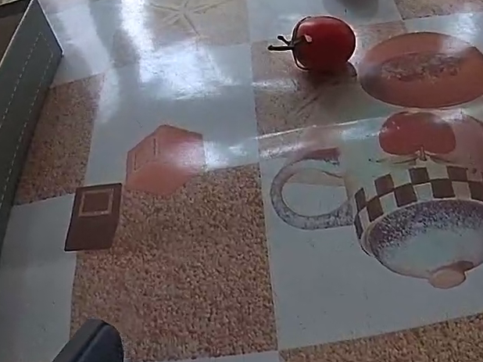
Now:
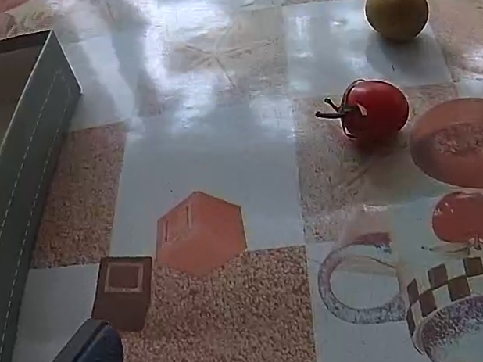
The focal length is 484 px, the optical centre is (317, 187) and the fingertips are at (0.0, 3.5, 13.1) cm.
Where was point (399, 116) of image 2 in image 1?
[347, 46]
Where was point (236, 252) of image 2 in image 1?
[196, 172]
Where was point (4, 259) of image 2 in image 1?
out of view
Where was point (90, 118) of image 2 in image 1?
[69, 74]
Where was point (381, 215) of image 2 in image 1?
[331, 134]
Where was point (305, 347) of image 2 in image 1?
[259, 252]
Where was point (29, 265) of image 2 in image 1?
[12, 202]
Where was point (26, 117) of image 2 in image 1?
[7, 75]
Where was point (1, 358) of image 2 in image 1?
out of view
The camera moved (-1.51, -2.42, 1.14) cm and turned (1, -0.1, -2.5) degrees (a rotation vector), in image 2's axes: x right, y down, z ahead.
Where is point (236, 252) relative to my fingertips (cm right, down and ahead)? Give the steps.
Same point in image 1: (196, 172)
Lens distortion: small
With the camera's turn undone = (196, 172) rotated by (-1, 0.1, 2.5) degrees = (198, 175)
Shift in y = 175 - 252 = -77 px
Pixels from centre = 175 - 187 = -12 px
Depth = (focal length · move down - pixels from centre · move ahead) / shift = (484 · (-2.42) - (-12) · 1.14) / (-77) = (-1171.28 - (-13.68)) / (-77) = -1157.6 / (-77) = 15.0 cm
Right of the camera = (x - centre x) · depth / focal length = (236 - 317) · 15.0 / 484 = -2.5 cm
Down from the camera = (y - centre y) · depth / focal length = (252 - 187) · 15.0 / 484 = 2.0 cm
From the fingertips = (right, down, depth) - fingertips = (-2.5, 2.0, 15.0) - (0.0, 3.5, 13.1) = (-2.5, -1.5, 1.9) cm
Between the fingers? no
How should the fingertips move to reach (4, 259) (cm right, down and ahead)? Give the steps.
Same point in image 1: out of view, so can't triangulate
Estimated depth ≈ 13.2 cm
Right of the camera ≈ -10.2 cm
Down from the camera ≈ 2.3 cm
From the fingertips = (right, down, depth) - fingertips = (-10.2, 2.3, 13.2) - (0.0, 3.5, 13.1) = (-10.2, -1.2, 0.1) cm
Between the fingers? no
